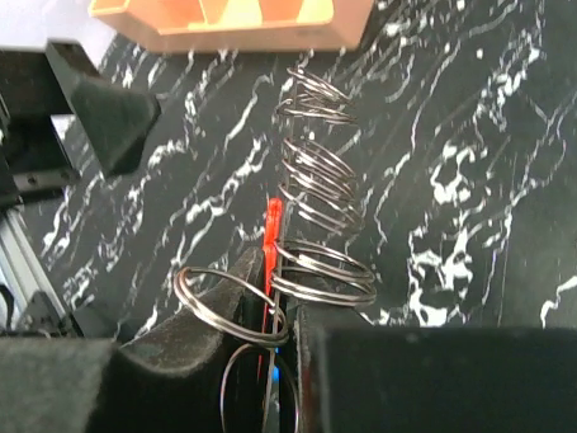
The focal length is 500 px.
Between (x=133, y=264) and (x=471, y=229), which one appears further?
(x=133, y=264)

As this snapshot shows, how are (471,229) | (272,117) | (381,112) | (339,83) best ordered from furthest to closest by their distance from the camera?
(272,117) > (339,83) > (381,112) > (471,229)

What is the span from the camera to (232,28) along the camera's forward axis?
46.3 cm

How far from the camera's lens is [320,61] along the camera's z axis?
438mm

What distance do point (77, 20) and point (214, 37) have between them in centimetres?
30.5

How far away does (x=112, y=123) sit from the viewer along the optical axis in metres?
0.291

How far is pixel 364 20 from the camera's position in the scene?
16.25 inches

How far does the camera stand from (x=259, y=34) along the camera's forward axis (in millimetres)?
456

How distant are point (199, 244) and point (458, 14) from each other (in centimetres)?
29.4

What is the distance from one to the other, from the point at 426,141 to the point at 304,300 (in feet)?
0.909

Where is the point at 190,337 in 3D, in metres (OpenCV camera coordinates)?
(-0.015, 0.019, 0.079)

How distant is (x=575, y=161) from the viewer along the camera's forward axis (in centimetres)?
28.5

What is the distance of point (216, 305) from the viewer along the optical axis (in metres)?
0.095

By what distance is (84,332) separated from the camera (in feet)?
1.803

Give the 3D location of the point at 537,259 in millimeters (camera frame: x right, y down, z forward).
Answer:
(143, 25, 284)

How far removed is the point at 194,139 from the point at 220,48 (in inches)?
4.00

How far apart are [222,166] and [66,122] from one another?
0.362 m

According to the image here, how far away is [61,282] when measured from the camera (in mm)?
610

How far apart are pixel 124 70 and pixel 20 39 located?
5.81 inches

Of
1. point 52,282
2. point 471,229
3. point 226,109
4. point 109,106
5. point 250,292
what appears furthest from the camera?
point 52,282

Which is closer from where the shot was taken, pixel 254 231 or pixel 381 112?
pixel 381 112

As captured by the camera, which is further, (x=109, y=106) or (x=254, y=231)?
(x=254, y=231)

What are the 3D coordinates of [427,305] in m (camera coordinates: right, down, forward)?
(0.089, 0.056, 0.317)
